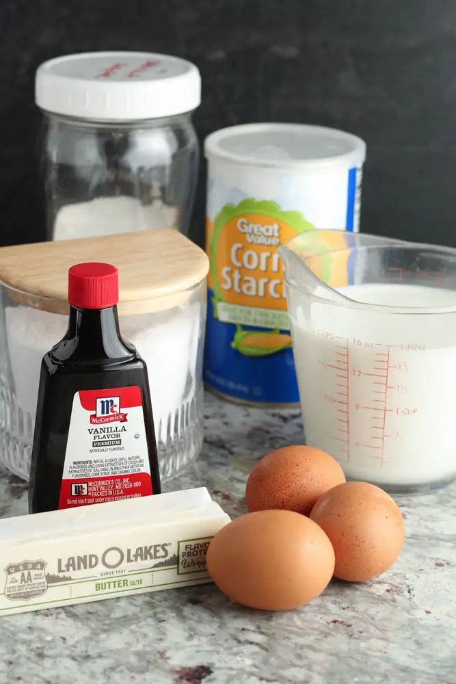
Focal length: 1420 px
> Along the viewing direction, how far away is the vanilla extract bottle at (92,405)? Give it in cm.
Somewhere near 68.3 centimetres.
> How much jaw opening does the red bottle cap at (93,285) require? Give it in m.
About 0.023 metres.
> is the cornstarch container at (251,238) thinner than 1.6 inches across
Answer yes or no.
no
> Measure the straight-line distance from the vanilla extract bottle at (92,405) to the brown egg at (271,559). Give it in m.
0.118 metres or so.
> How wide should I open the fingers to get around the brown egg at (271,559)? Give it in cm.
4.4 centimetres, roughly.
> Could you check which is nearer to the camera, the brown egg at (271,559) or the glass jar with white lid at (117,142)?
the brown egg
